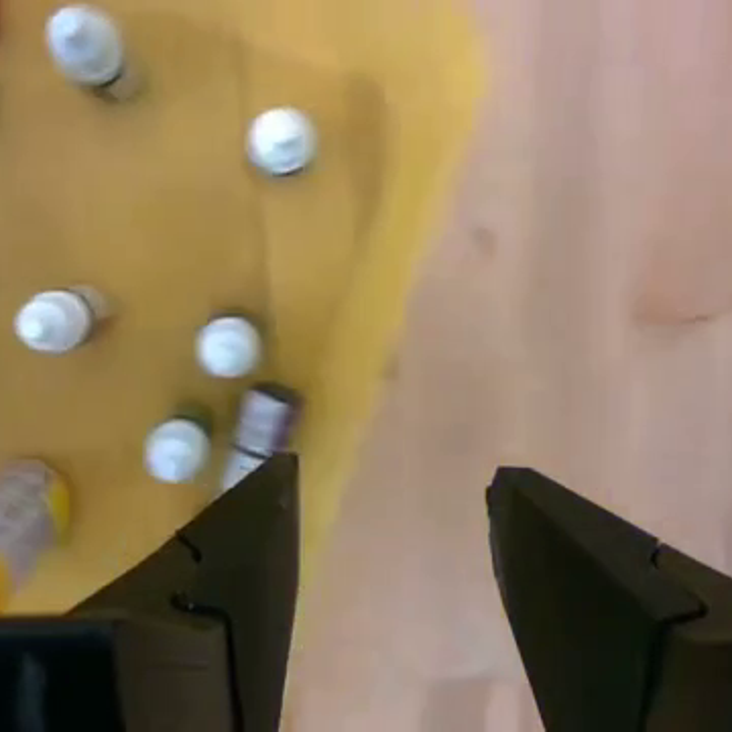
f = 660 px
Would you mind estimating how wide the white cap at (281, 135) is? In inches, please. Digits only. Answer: 0.8
